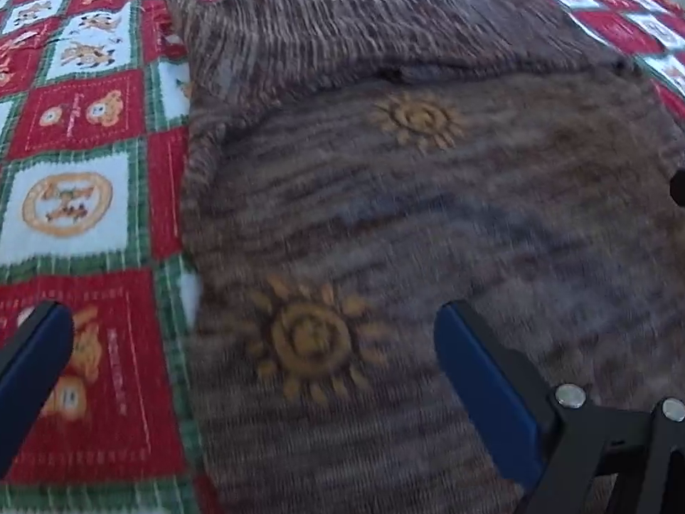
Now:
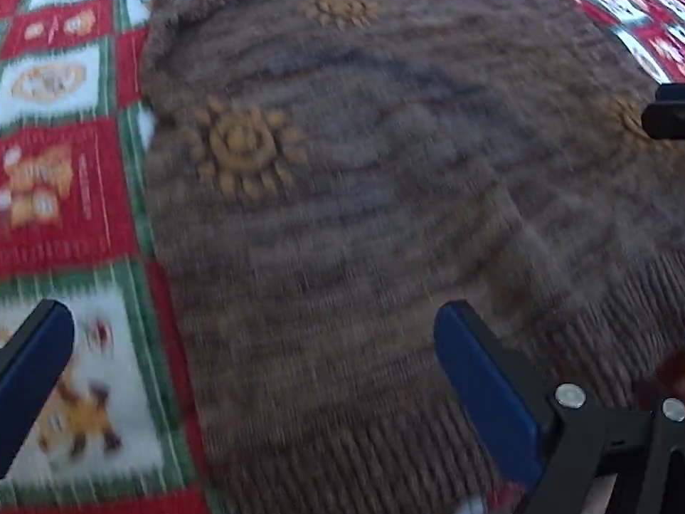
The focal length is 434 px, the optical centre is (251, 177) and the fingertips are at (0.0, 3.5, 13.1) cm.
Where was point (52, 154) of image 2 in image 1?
[75, 317]
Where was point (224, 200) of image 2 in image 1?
[287, 410]
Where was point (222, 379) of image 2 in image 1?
out of view
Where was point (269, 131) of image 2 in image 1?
[345, 323]
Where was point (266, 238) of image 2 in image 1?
[335, 456]
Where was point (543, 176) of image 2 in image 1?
[627, 349]
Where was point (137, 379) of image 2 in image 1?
out of view
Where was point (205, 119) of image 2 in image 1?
[266, 306]
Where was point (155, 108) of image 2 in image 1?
[201, 273]
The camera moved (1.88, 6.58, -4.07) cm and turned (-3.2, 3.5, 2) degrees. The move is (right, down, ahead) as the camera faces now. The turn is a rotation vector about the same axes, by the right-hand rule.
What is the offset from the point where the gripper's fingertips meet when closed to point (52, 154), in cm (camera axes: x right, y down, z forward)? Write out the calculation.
Match in image 1: (75, 317)
Lens distortion: too large to triangulate
Depth ≈ 20.7 cm
Right of the camera ≈ -10.2 cm
Down from the camera ≈ -1.2 cm
From the fingertips = (right, down, depth) − fingertips = (-10.2, -1.2, 20.7) − (0.0, 3.5, 13.1) = (-10.2, -4.7, 7.6) cm
Would the fingertips close on that exact spot? no
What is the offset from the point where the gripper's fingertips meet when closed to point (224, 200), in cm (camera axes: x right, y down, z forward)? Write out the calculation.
Match in image 1: (287, 410)
Lens distortion: too large to triangulate
Depth ≈ 18.6 cm
Right of the camera = (x − centre x) × depth / focal length = (224 − 251) × 18.6 / 434 = -1.2 cm
Down from the camera = (y − centre y) × depth / focal length = (200 − 177) × 18.6 / 434 = 1.0 cm
From the fingertips = (right, down, depth) − fingertips = (-1.2, 1.0, 18.6) − (0.0, 3.5, 13.1) = (-1.2, -2.5, 5.5) cm
Would the fingertips close on that exact spot? no
